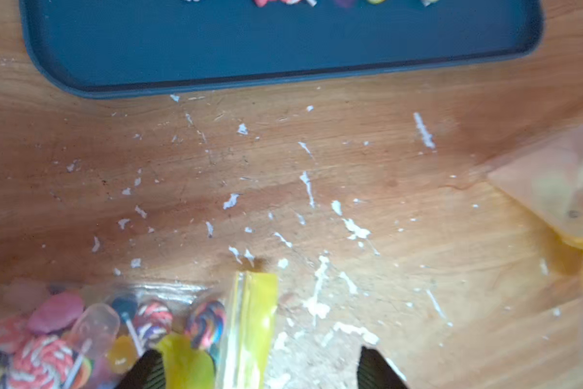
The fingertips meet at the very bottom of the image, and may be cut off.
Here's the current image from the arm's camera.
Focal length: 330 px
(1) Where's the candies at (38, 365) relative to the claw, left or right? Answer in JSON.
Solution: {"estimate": "left"}
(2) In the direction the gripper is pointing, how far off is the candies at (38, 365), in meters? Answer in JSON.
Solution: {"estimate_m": 0.032}
